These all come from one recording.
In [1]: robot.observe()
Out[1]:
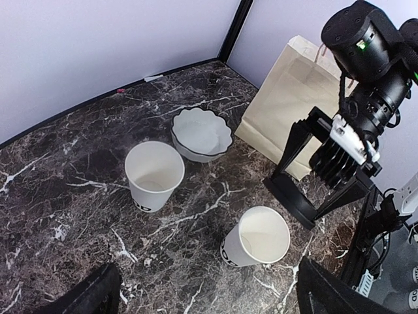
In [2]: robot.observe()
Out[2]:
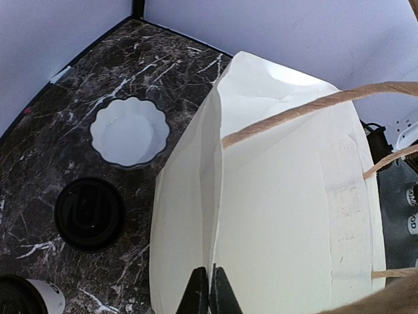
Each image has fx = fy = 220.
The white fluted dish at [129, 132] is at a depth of 15.3 inches.
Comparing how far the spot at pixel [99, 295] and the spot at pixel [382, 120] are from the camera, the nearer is the spot at pixel [99, 295].
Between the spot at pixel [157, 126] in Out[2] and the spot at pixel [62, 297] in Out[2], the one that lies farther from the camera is the spot at pixel [157, 126] in Out[2].
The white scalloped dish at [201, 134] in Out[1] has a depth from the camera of 20.4 inches.
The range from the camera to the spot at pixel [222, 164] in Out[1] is 19.6 inches.
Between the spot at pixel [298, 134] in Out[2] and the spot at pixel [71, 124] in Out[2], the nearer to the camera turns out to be the spot at pixel [298, 134] in Out[2].
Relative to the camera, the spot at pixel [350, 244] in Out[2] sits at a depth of 8.9 inches.
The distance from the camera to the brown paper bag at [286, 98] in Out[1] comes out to 16.6 inches.
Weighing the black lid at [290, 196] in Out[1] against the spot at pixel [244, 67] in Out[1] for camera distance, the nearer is the black lid at [290, 196] in Out[1].
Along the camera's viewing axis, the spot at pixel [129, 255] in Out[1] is 13.0 inches out.
